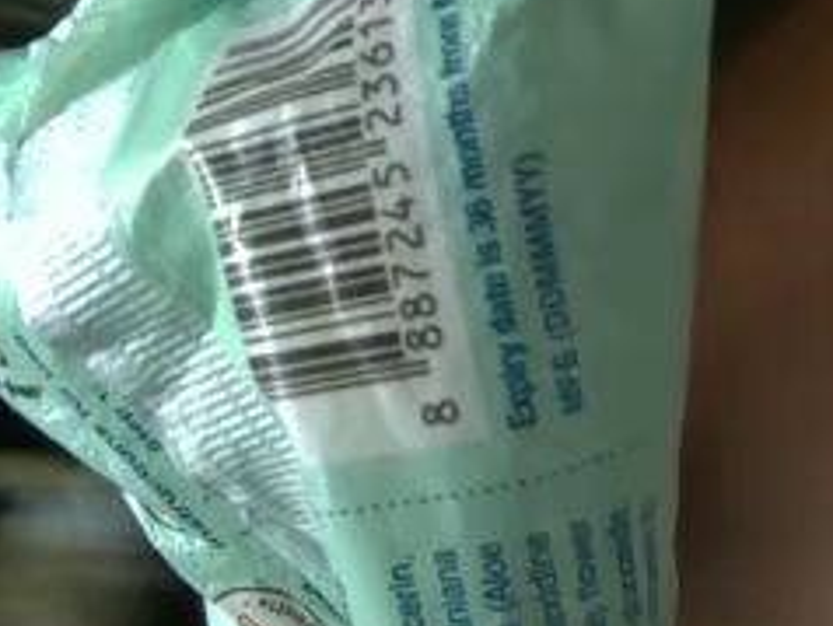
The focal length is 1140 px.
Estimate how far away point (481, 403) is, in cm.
6.7
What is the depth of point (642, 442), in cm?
7.2
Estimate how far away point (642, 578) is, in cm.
7.2
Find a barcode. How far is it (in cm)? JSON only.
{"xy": [306, 127], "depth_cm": 6.8}
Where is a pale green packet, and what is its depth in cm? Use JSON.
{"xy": [281, 222], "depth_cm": 6.8}
